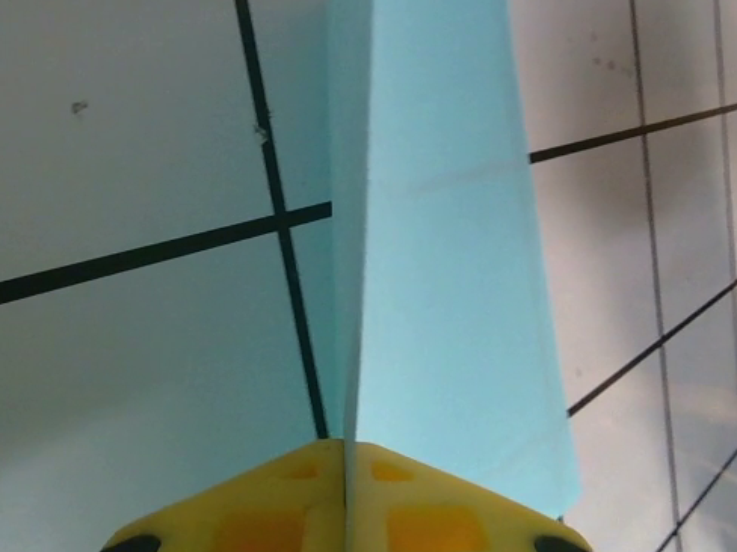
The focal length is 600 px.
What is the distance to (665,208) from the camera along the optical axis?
0.29 meters

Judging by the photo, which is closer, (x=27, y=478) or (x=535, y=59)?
(x=27, y=478)

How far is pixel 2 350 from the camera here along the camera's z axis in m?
0.10

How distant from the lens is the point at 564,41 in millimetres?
225

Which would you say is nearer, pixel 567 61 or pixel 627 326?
pixel 567 61

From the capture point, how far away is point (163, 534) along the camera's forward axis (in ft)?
0.21

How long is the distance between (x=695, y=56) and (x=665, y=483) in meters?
0.21

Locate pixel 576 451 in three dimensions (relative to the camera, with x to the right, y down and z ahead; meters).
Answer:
(0.082, 0.069, 0.244)

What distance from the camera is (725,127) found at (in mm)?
340

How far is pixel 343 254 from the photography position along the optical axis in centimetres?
15.3

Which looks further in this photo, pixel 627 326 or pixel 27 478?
pixel 627 326

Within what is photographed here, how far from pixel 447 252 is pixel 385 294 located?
0.03 m

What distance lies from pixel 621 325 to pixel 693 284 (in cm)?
8.0

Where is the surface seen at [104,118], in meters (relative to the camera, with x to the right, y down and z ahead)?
(-0.052, -0.031, 0.114)

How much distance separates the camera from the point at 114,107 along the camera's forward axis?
0.377 ft

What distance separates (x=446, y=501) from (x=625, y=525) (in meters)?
0.24

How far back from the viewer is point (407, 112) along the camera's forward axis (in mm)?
171

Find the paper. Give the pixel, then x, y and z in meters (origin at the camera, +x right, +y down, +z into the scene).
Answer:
(446,236), at (0.024, -0.012, 0.185)
